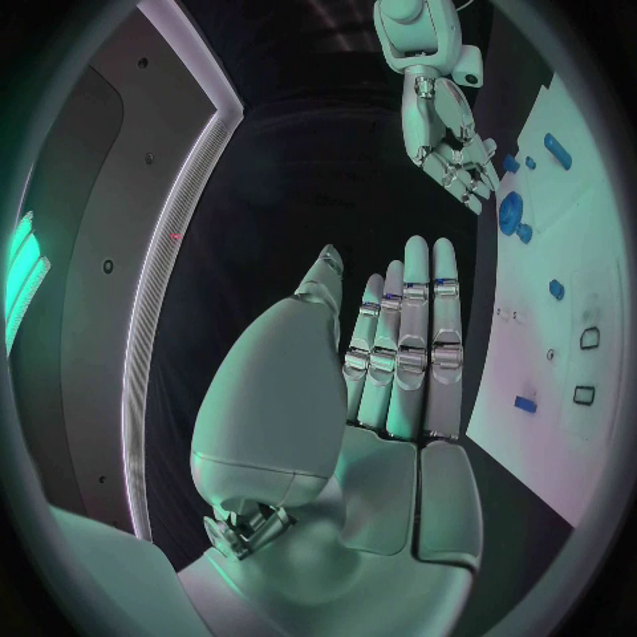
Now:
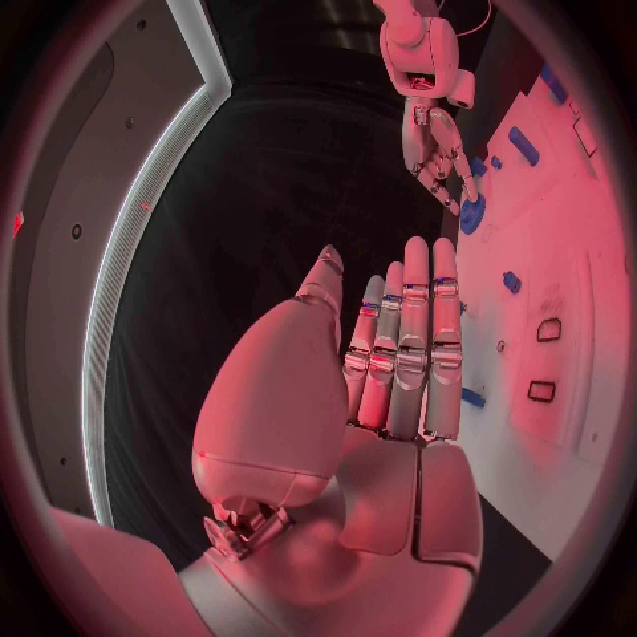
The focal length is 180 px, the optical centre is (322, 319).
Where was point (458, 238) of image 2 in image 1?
[498, 240]
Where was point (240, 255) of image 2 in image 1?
[269, 275]
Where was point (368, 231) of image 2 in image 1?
[396, 235]
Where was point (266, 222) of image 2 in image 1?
[291, 238]
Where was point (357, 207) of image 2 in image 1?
[382, 212]
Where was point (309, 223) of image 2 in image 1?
[336, 234]
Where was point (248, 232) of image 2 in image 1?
[275, 251]
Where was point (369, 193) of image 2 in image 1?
[392, 195]
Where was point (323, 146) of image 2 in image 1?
[339, 153]
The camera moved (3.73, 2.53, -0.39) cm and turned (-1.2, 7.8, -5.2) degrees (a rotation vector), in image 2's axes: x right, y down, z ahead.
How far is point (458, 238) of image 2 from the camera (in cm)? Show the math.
Same point in image 1: (498, 240)
Lens distortion: too large to triangulate
Depth: about 27.5 cm
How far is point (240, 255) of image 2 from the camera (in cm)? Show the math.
Same point in image 1: (269, 275)
Lens distortion: too large to triangulate
Depth: about 65.2 cm
